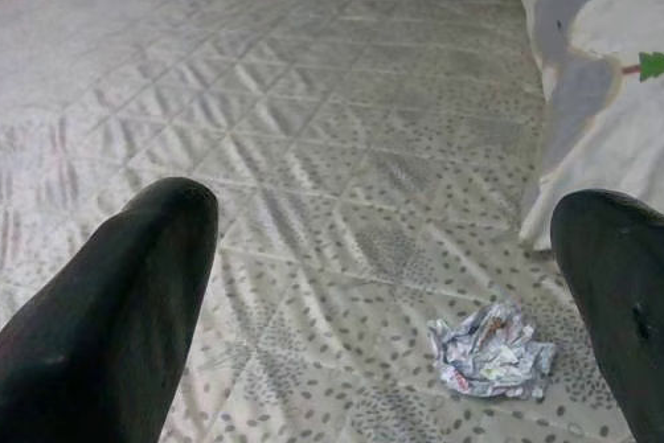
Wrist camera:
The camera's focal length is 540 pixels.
depth from camera for the wad
Answer in cm. about 41.5cm
will need to grip the wad, how wide is it
Answer in cm. about 9.4cm
